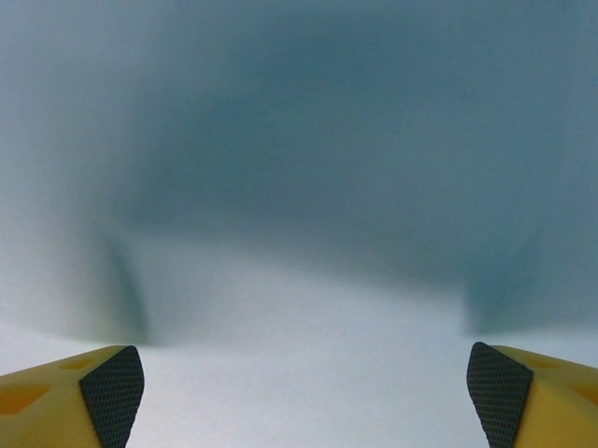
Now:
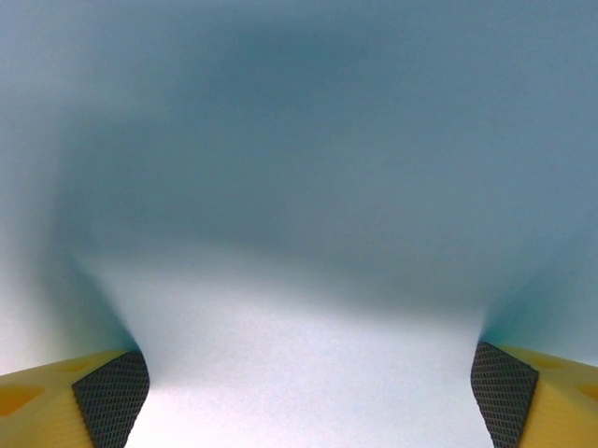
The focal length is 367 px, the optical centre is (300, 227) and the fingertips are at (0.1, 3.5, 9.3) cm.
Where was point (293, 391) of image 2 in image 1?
[286, 366]
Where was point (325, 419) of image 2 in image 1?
[316, 395]
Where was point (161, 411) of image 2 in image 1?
[166, 385]
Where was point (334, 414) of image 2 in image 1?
[324, 390]
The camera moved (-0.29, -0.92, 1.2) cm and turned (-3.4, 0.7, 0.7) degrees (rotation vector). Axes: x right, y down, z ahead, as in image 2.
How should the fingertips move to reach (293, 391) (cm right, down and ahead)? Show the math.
Match in image 1: (286, 366)
Lens distortion: small
Corrected for the turn = (286, 366) rotated by (3.4, -0.7, -0.7) degrees = (283, 342)
Shift in y = 342 - 391 = -49 px
Pixels from centre = 342 - 227 = 115 px
Depth = (focal length * move down - pixels from centre * move ahead) / shift = (367 * (-0.92) - 115 * 1.2) / (-49) = (-337.64 - 138) / (-49) = -475.64 / (-49) = 9.7 cm
Right of the camera = (x - centre x) * depth / focal length = (293 - 300) * 9.7 / 367 = -0.2 cm
Down from the camera = (y - centre y) * depth / focal length = (391 - 227) * 9.7 / 367 = 4.3 cm
Offset = (right, down, depth) - fingertips = (-0.2, 4.3, 9.7) - (0.1, 3.5, 9.3) = (-0.3, 0.8, 0.4) cm
Would closing now pinch that exact spot? yes
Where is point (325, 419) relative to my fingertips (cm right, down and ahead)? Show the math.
Match in image 1: (316, 395)
Lens distortion: small
Corrected for the turn = (316, 395) rotated by (3.4, -0.7, -0.7) degrees = (313, 369)
Shift in y = 369 - 419 = -50 px
Pixels from centre = 369 - 227 = 142 px
Depth = (focal length * move down - pixels from centre * move ahead) / shift = (367 * (-0.92) - 142 * 1.2) / (-50) = (-337.64 - 170.4) / (-50) = -508.04 / (-50) = 10.2 cm
Right of the camera = (x - centre x) * depth / focal length = (325 - 300) * 10.2 / 367 = 0.7 cm
Down from the camera = (y - centre y) * depth / focal length = (419 - 227) * 10.2 / 367 = 5.3 cm
Offset = (right, down, depth) - fingertips = (0.7, 5.3, 10.2) - (0.1, 3.5, 9.3) = (0.6, 1.8, 0.9) cm
Would closing now pinch that exact spot? no
